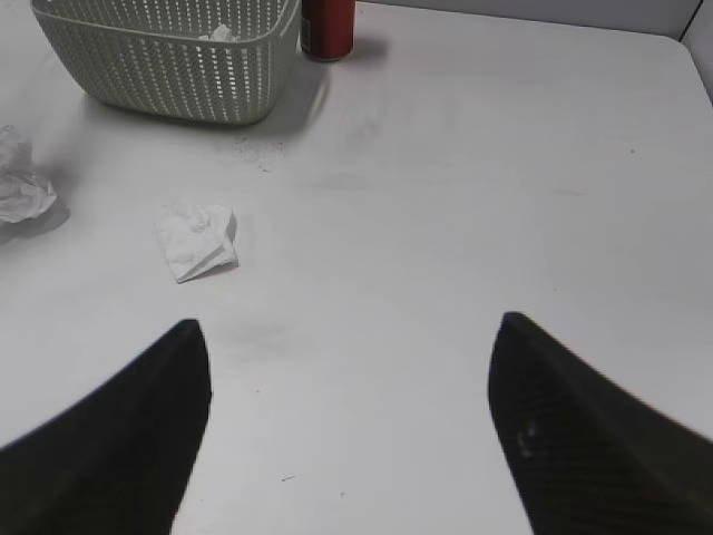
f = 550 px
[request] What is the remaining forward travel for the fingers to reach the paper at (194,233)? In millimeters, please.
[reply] 273mm
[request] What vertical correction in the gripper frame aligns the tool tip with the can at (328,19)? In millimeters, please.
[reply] 56mm up
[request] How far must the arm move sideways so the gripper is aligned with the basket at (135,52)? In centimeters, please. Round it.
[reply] 16cm to the left
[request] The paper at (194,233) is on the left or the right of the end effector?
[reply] Left
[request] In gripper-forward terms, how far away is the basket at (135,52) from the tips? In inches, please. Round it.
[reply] 14in
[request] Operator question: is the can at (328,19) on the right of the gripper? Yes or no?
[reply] No
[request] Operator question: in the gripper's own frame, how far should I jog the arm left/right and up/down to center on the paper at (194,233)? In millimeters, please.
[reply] 112mm to the left and 84mm down
